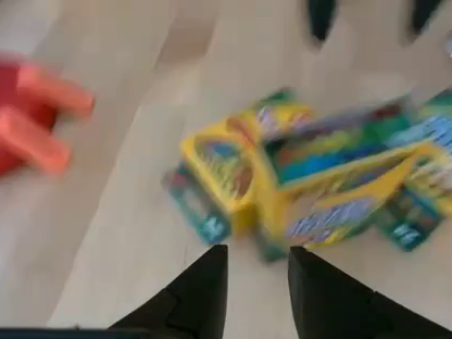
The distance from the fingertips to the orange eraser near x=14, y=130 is 23.7 centimetres.
